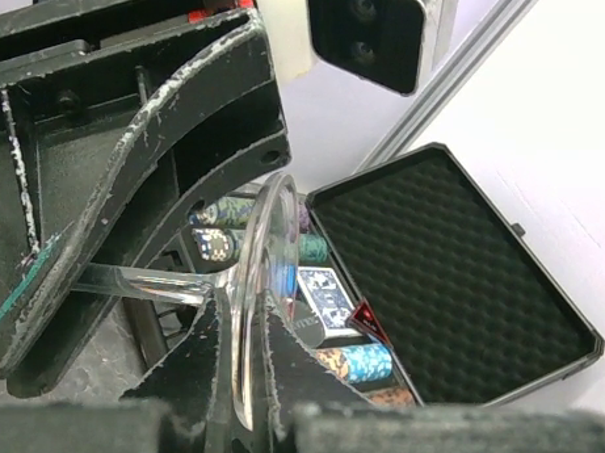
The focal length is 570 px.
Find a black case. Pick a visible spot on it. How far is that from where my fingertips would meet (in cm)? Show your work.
Where the fingertips would meet: pixel (244, 299), depth: about 15.0 cm
Black case: pixel (491, 332), depth: about 63.4 cm
Ahead = object depth - fingertip depth = 63.4 - 15.0 = 48.4 cm
Right of the fingertips: about 27.2 cm
Down from the fingertips: about 9.2 cm
Distance = sqrt(ahead^2 + right^2 + down^2) = sqrt(48.4^2 + 27.2^2 + 9.2^2) = 56.3 cm
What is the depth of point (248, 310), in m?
0.125
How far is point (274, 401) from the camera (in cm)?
7.7
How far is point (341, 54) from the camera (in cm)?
19.8
